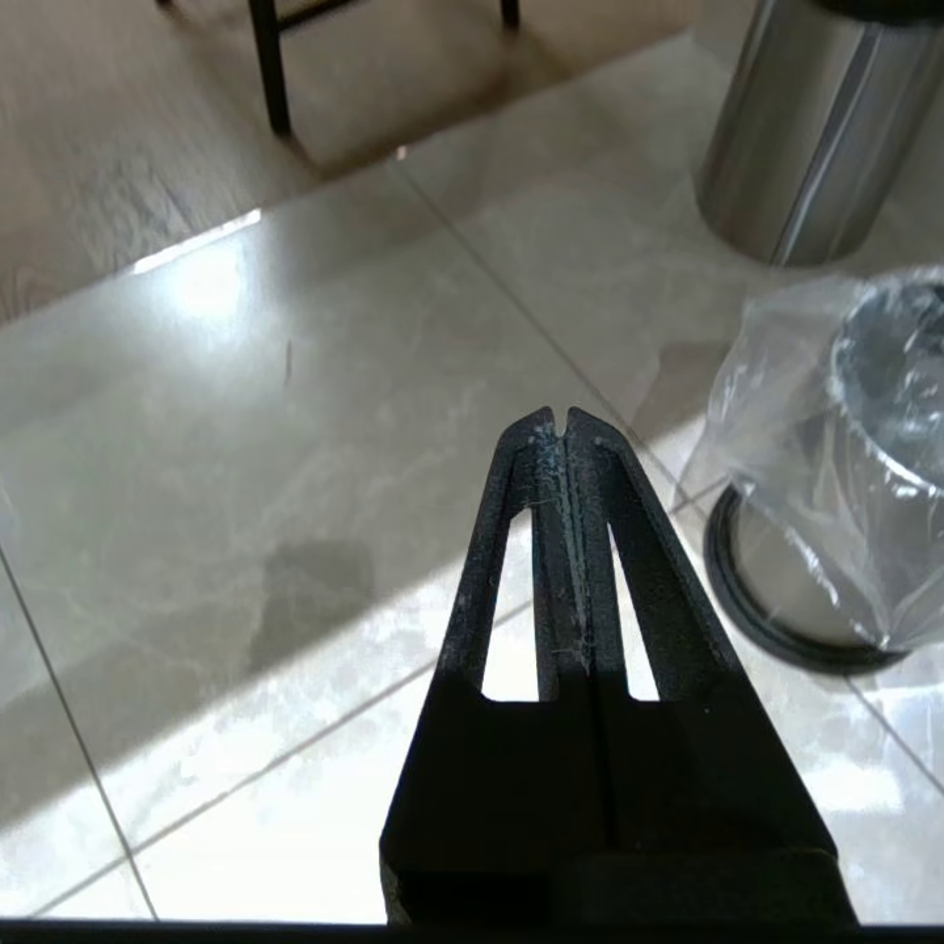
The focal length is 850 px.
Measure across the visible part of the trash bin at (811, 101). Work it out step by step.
True size: about 20.9 cm
Opposite edges: (737, 65), (906, 148)
Size in pixels = sqrt((906 - 737)^2 + (148 - 65)^2) = 188 px
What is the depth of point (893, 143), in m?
0.93
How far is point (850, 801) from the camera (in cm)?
77.1
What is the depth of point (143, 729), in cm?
78.5
